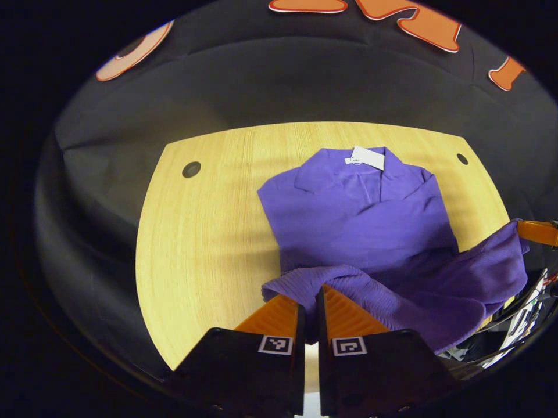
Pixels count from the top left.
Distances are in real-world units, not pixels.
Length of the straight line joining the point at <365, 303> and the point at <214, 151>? 51.6 cm
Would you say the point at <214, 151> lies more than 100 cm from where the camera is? no
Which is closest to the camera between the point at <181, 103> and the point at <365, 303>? the point at <365, 303>
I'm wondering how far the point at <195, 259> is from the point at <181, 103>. 42.5 cm
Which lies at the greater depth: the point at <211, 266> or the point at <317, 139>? the point at <317, 139>
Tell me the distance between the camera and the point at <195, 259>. 35.5 cm
